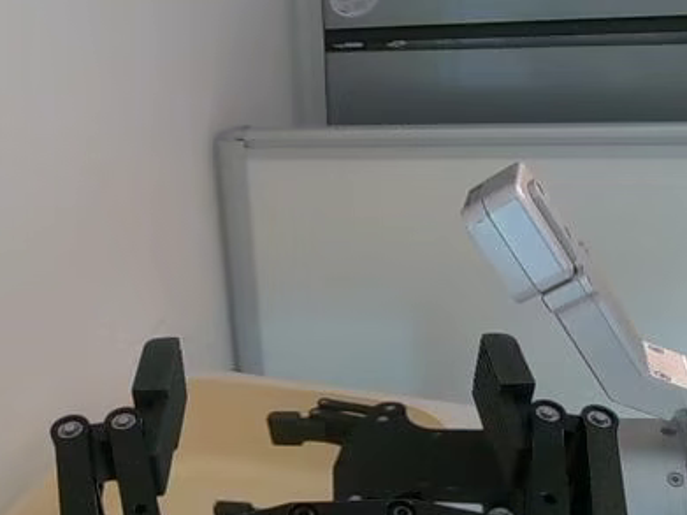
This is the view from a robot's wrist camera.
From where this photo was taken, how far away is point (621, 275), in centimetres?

74.4 cm

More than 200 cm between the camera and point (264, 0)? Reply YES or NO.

NO

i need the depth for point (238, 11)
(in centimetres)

80.5 cm

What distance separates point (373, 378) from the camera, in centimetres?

81.2 cm

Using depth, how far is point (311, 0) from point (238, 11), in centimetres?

26.3 cm

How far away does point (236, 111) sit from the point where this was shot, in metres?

0.832 m

